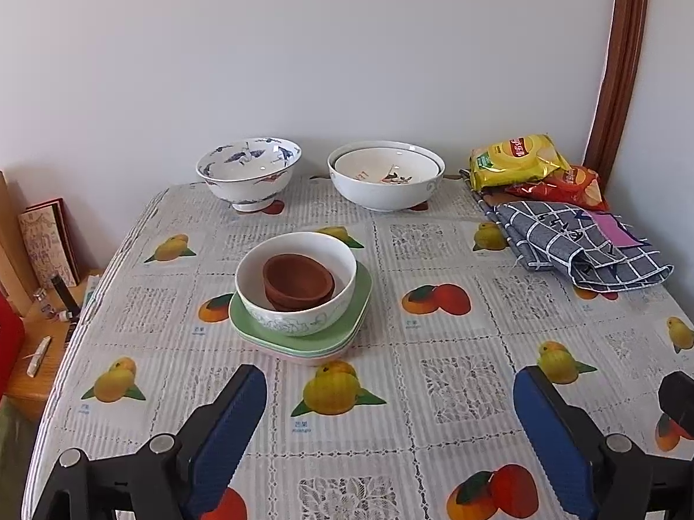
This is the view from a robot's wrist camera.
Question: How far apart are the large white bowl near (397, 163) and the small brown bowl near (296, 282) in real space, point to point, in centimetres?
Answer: 38.1

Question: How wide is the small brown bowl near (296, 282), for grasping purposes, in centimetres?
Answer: 7.1

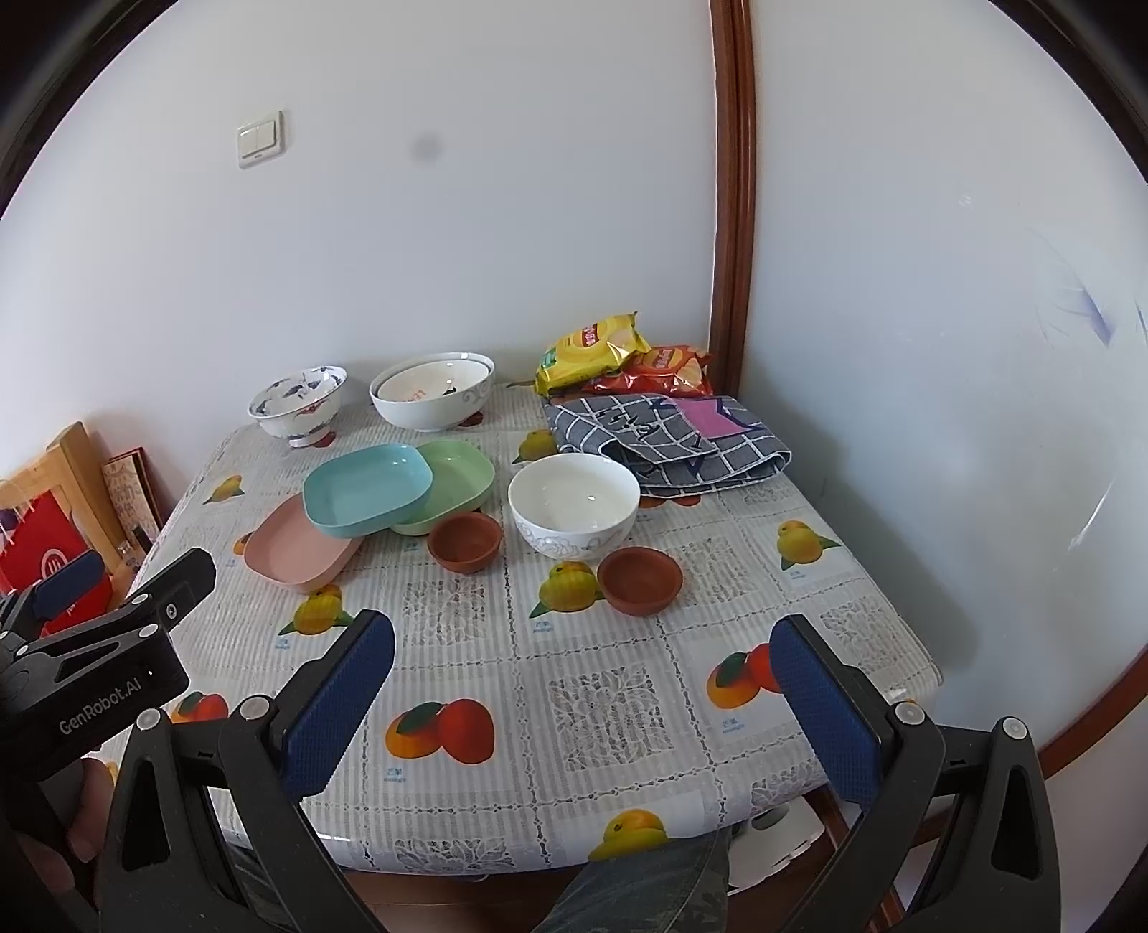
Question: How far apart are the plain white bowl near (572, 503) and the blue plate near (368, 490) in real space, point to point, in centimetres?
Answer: 23.0

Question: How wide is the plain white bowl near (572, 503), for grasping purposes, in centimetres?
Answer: 11.7

